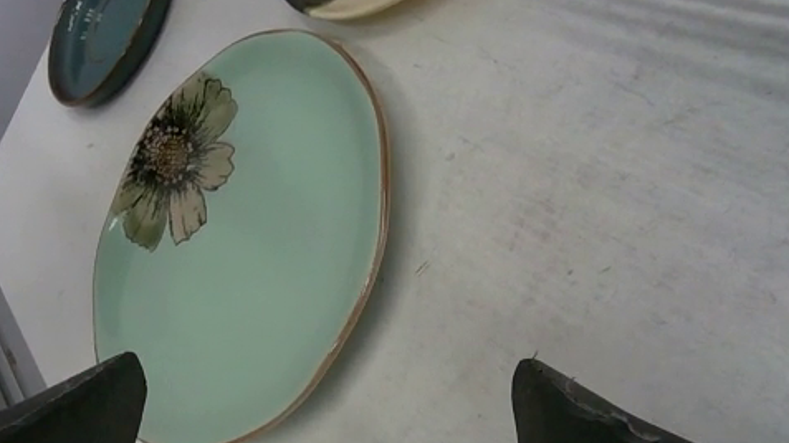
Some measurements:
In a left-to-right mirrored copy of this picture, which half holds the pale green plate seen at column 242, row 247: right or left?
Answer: Right.
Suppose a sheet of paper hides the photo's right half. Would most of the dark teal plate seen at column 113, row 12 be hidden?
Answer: No.
